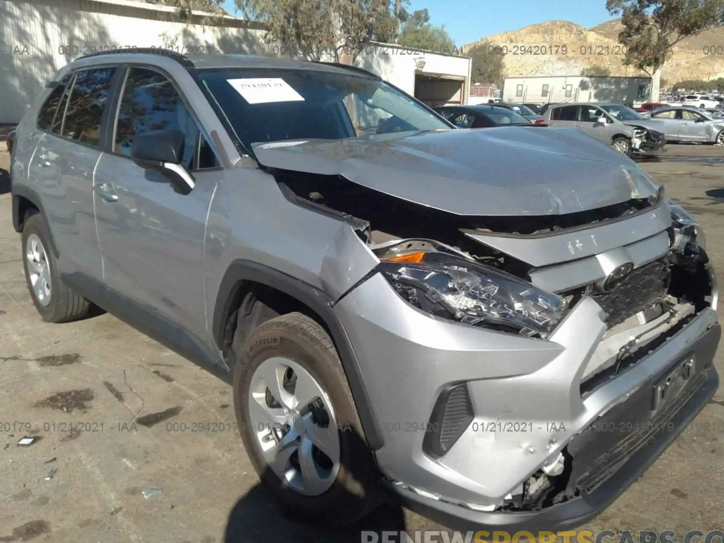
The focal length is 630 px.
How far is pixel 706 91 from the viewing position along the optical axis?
7556 centimetres

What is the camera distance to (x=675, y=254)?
292cm

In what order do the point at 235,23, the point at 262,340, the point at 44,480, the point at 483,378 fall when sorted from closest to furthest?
the point at 483,378, the point at 262,340, the point at 44,480, the point at 235,23

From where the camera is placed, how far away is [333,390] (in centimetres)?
227

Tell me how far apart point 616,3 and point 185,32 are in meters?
29.2

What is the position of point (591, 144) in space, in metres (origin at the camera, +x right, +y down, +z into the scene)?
(1.15, -0.64, 3.11)

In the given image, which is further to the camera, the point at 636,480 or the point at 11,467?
the point at 11,467

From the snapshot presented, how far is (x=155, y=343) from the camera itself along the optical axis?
4531 millimetres

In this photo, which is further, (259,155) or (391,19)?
(391,19)

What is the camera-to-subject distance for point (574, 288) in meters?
2.28

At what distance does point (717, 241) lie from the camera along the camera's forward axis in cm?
759

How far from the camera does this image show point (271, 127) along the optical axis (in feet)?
10.4

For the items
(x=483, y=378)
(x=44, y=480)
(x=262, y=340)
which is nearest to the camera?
(x=483, y=378)

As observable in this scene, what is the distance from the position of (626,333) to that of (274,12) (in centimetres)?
2424

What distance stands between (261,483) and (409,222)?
1364 mm

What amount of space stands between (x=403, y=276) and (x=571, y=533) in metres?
1.42

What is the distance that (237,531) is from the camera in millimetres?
2640

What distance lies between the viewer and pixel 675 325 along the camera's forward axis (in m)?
2.75

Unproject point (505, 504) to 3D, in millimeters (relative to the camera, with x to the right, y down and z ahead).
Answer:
(471, 768, 2052)

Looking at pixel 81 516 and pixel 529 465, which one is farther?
pixel 81 516

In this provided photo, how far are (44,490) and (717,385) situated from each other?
10.4 ft

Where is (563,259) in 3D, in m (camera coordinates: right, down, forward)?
(0.74, -0.04, 2.28)

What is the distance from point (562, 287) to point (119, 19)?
25.5 metres
